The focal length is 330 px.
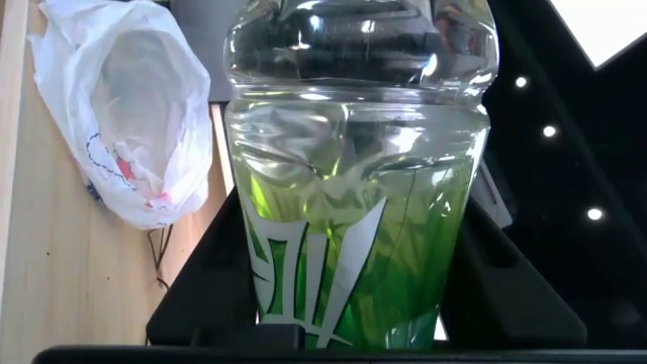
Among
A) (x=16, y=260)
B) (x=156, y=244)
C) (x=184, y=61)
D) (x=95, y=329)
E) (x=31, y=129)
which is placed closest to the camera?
(x=16, y=260)

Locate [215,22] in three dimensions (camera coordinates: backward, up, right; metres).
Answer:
(-0.871, 0.422, -0.280)

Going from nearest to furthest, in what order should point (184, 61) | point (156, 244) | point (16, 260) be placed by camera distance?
point (16, 260), point (184, 61), point (156, 244)

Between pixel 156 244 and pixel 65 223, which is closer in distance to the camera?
pixel 65 223

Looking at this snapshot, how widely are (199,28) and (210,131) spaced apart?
371 millimetres

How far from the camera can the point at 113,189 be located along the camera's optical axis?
0.410m

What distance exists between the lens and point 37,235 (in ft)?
0.946

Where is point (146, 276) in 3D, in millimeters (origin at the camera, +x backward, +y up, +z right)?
(-604, -171, -321)

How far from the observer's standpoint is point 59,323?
297 millimetres

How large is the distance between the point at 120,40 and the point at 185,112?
149 mm

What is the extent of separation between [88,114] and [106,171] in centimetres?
6.9

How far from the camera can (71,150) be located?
366mm

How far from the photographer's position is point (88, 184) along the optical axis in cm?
41.0

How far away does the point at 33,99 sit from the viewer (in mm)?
317

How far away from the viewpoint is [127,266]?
0.514 meters

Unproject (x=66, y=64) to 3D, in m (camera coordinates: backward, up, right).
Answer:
(-0.361, 0.130, -0.280)

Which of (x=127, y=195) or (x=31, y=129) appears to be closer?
(x=31, y=129)

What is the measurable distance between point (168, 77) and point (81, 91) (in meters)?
0.207

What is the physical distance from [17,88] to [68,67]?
3.23 inches

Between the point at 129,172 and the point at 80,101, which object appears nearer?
the point at 80,101

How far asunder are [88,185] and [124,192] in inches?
1.64

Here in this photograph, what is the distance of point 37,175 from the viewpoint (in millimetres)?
304

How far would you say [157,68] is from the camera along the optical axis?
1.853 feet
